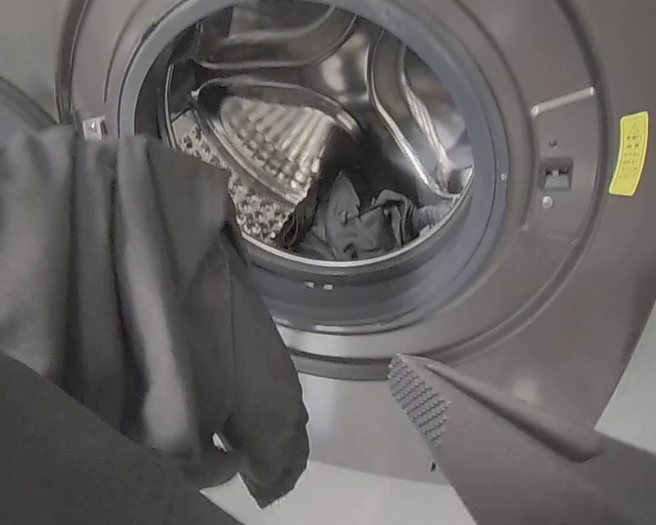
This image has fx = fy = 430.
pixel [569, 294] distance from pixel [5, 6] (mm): 552
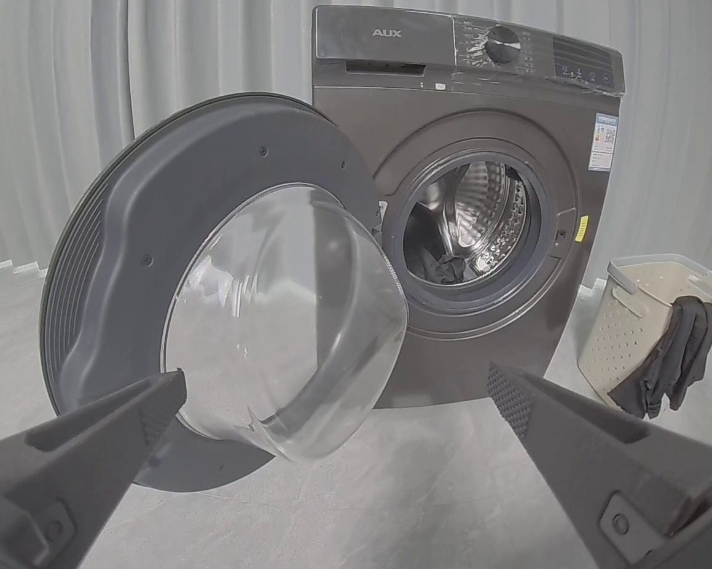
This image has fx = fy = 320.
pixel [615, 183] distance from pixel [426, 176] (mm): 1078
